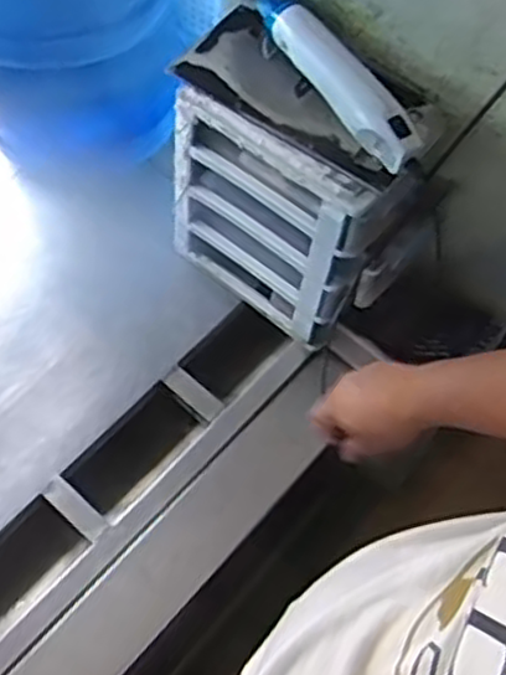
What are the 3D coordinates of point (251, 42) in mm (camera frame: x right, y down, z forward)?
(-2, -295, 846)

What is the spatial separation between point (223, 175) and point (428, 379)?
32.9 centimetres

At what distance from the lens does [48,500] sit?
0.886 m

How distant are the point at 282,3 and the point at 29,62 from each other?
29.9 centimetres

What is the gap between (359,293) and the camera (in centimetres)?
83.6

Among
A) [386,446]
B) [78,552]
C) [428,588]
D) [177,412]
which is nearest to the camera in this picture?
[428,588]

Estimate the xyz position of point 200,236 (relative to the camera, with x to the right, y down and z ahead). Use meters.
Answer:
(-0.061, -0.116, 0.968)

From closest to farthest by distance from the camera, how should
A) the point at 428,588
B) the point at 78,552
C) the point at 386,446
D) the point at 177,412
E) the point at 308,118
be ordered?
the point at 428,588 < the point at 386,446 < the point at 308,118 < the point at 78,552 < the point at 177,412

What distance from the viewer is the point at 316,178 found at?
0.769 m

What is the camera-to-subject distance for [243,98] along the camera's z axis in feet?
2.645

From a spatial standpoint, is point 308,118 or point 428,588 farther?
point 308,118

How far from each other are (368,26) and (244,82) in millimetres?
128

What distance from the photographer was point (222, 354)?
990 mm

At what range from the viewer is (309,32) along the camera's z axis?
0.794m

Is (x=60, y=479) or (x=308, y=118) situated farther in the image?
(x=60, y=479)

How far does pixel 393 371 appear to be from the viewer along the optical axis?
2.298 ft

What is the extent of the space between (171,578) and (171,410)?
0.210 metres

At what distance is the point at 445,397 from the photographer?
631mm

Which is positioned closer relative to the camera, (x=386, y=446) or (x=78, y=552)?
(x=386, y=446)

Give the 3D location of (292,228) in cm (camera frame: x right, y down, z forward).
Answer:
(3.9, -10.9, 85.3)

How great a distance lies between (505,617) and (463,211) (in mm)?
626

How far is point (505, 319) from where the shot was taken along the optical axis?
951mm

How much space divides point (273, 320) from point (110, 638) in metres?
0.393
